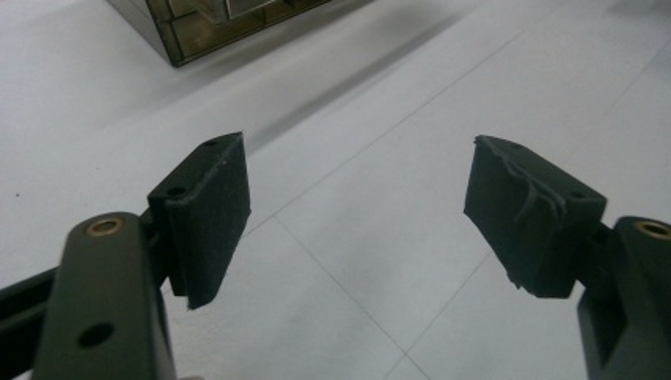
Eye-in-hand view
Q1. dist pixel 29,331 to the box at 222,21?
A1. About 151 millimetres.

Q2. Is pixel 29,331 or the box at 222,21 the nearer one?
A2. Pixel 29,331.

Q3. In three-dimensional space, how far apart are pixel 290,330 and pixel 65,78?
A3. About 226 millimetres.

Q4. does pixel 290,330 sit further than 400 millimetres away from the lens
(Y/N)
A4. N.

Q5. Find the real distance, not the image one, between pixel 138,258 and pixel 491,319.
A5. About 154 millimetres.

